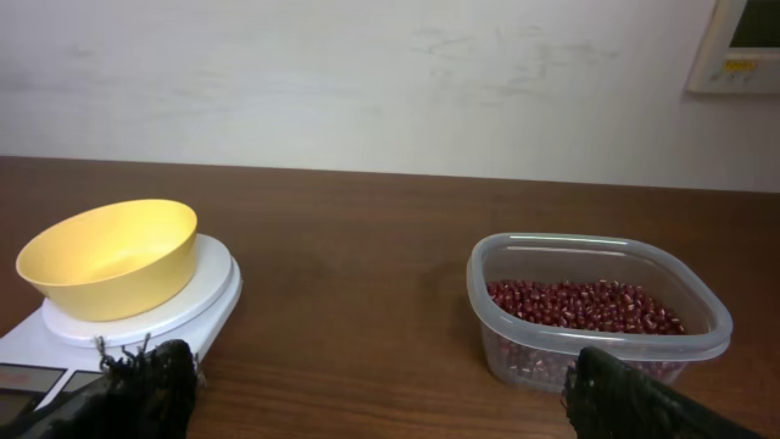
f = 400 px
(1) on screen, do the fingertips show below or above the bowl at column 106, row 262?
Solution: In the shot, the fingertips are below the bowl at column 106, row 262.
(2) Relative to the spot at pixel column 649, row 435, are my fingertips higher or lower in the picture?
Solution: The fingertips are higher in the picture.
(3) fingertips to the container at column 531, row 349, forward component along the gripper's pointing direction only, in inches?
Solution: About 5 inches along the axis.
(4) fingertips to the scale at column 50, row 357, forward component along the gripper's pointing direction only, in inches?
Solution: About 5 inches along the axis.
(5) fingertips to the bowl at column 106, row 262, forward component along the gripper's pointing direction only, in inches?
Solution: About 9 inches along the axis.
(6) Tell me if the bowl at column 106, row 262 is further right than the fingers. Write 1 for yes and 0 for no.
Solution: 0
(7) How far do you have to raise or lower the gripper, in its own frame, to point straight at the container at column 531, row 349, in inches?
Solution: You'd move 4 inches down.
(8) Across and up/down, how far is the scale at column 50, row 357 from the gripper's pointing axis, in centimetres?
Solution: You'd move 24 centimetres to the left and 13 centimetres down.
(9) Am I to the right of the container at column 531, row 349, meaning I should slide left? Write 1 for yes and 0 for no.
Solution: 0
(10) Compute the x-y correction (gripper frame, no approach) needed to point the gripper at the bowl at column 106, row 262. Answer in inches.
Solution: To line the gripper up with the bowl at column 106, row 262 in its own frame, it should move 10 inches to the left and 4 inches down.
